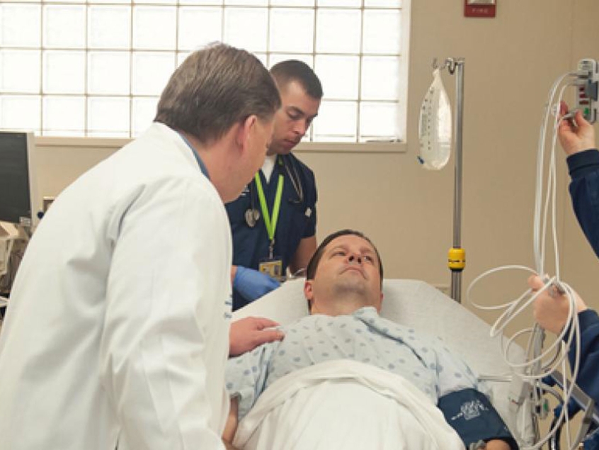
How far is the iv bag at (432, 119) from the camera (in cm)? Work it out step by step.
Opposite edges: (436, 68), (434, 170)
Actual size ≈ 33.6 cm
Size in pixels = √((436 - 434)² + (170 - 68)²) = 102 px
Focal length ≈ 930 px
Distance from the camera = focal length · actual size / size in pixels = 930 · 33.6 / 102 = 306.4 cm
